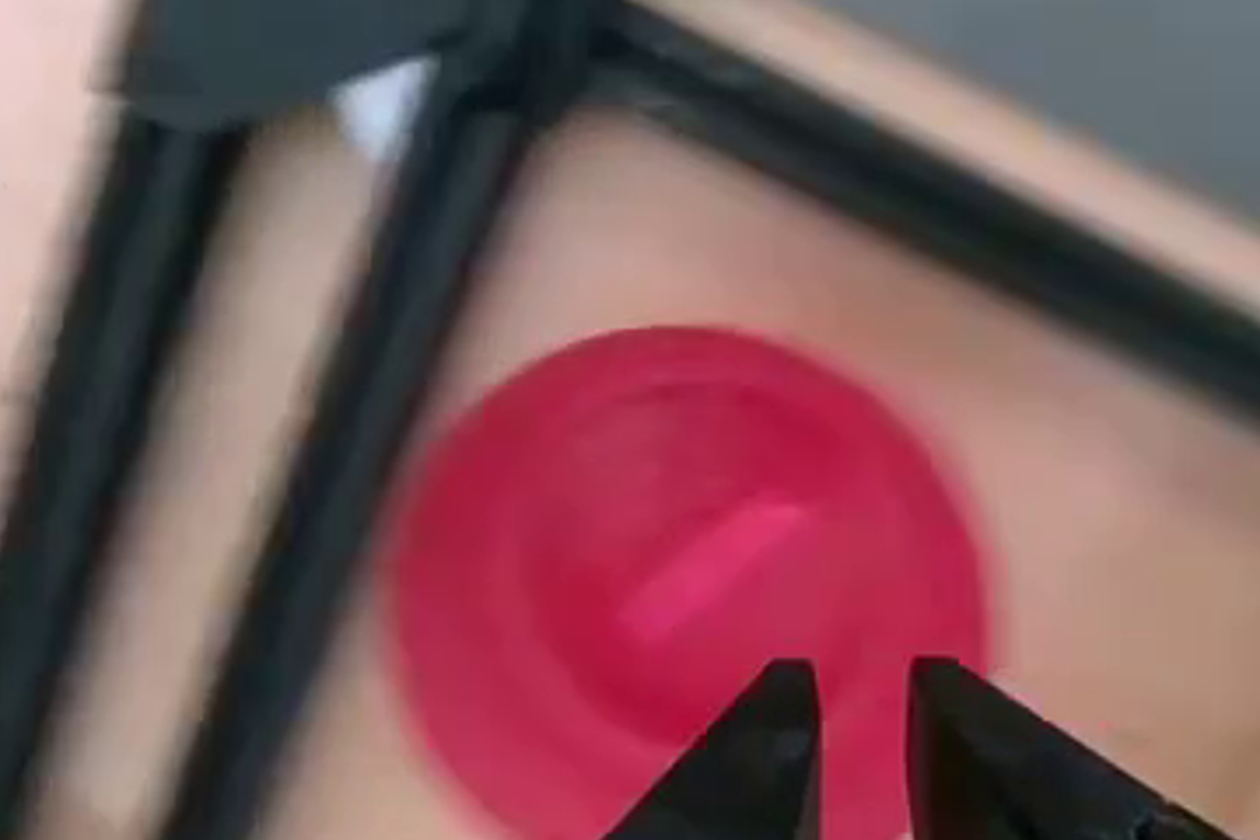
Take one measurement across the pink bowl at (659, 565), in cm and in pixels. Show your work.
Physical size ≈ 14.0 cm
Edges: (389, 590), (987, 612)
Apparent size = √((987 − 389)² + (612 − 590)²) = 598 px
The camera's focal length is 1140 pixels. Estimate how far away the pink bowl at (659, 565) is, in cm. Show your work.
Distance from the camera = focal length × physical size ÷ apparent size = 1140 × 14.0 ÷ 598 = 26.7 cm
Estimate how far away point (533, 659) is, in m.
0.27
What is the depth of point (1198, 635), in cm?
26.8
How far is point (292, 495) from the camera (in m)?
0.25
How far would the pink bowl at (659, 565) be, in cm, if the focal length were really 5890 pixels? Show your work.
Distance from the camera = focal length × physical size ÷ apparent size = 5890 × 14.0 ÷ 598 = 137.9 cm
